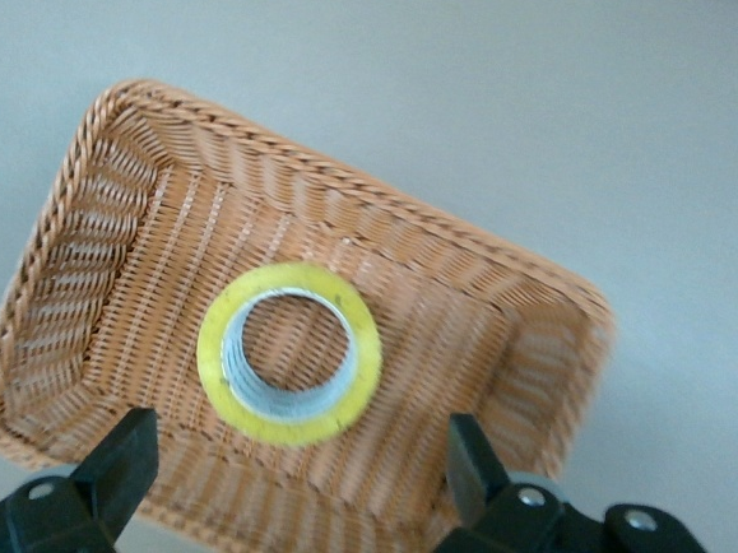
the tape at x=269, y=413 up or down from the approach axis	down
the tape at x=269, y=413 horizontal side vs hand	left
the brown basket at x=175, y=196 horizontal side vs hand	left
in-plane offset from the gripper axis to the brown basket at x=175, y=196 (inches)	left: 4.0, then up: 3.4
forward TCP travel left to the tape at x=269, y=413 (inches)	5.6
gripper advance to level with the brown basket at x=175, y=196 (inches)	7.6
